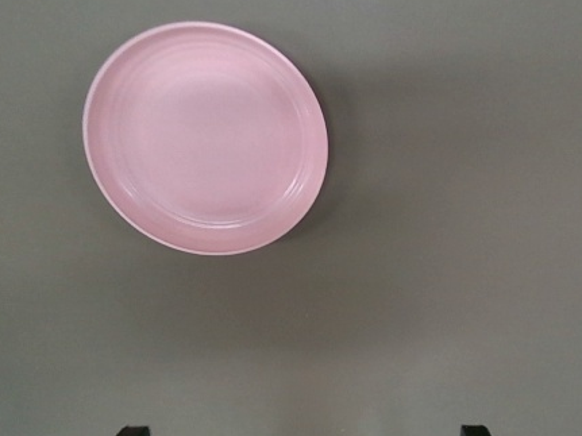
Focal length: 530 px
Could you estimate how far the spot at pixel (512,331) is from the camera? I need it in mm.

Around 544 millimetres.

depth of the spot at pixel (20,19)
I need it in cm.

The depth is 43.0 centimetres.

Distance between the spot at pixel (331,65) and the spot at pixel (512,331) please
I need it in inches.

The distance is about 13.4 inches.

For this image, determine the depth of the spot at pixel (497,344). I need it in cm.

I'd say 55.2 centimetres.

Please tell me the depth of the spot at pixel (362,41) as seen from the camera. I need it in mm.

Close to 430 millimetres.

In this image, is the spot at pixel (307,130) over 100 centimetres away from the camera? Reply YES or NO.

NO.

